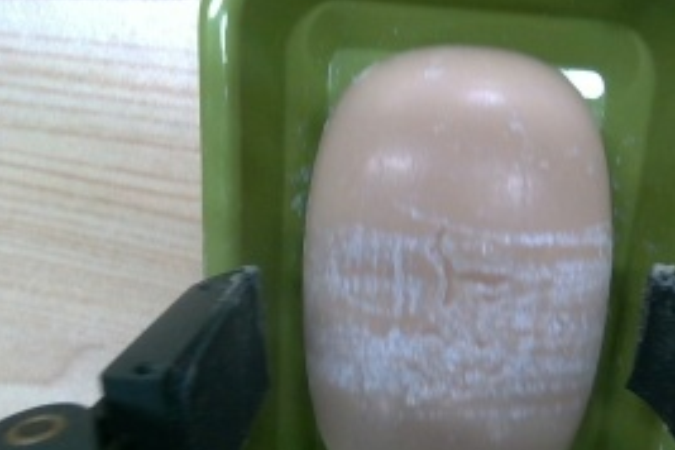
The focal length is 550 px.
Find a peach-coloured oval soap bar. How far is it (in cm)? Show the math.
Location: (456, 281)
Edge pixels: (304, 280), (610, 280)
Apparent span = 610 - 304 = 306 px
Real span ≈ 4.7 cm
Distance = focal length · real span / apparent span = 550 · 4.7 / 306 = 8.4 cm
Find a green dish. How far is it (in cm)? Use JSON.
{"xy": [246, 137], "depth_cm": 9.6}
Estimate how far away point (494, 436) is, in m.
0.09
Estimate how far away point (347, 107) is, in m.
0.08
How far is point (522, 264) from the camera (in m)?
0.08
